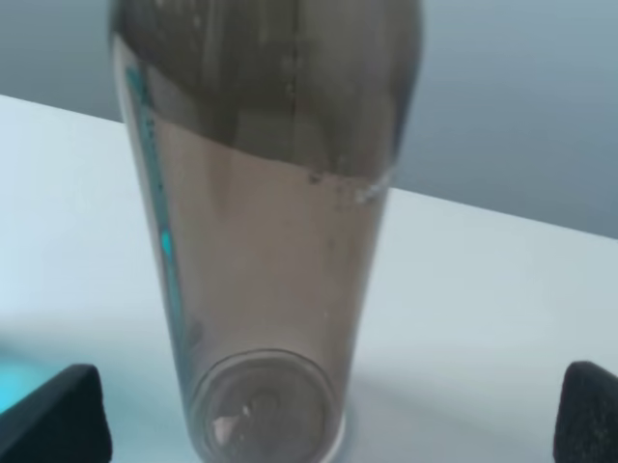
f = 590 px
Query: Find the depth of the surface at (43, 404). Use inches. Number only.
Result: 4.0
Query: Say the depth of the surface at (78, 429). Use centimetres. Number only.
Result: 11.5
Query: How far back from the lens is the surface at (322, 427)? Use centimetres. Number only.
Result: 24.4
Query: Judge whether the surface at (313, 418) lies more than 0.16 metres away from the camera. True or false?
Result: true
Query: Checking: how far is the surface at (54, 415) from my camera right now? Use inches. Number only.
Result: 4.1
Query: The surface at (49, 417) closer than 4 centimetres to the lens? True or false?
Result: false
